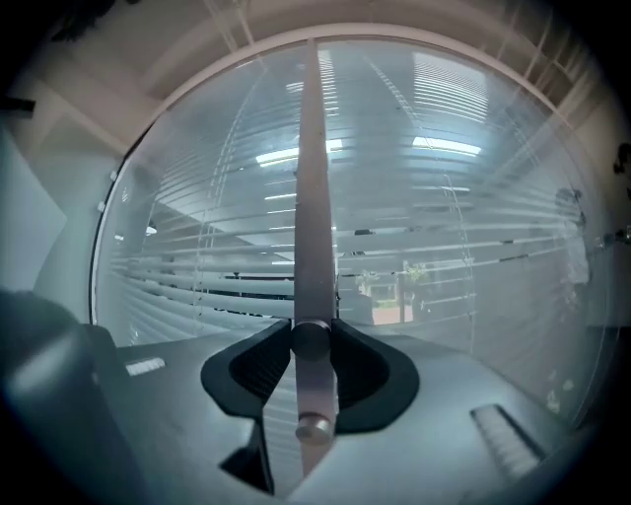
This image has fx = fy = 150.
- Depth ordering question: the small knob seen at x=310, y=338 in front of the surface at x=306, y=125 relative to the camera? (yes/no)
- Yes
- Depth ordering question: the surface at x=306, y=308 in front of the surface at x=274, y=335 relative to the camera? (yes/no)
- No
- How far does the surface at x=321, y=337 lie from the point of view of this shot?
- It's 0.104 meters away.
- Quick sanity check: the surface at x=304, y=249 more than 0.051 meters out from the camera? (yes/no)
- Yes
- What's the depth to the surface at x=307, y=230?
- 0.125 meters or so.
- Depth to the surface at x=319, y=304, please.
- Roughly 0.112 meters.
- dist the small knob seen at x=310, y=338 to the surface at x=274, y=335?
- About 0.037 meters, straight-line.
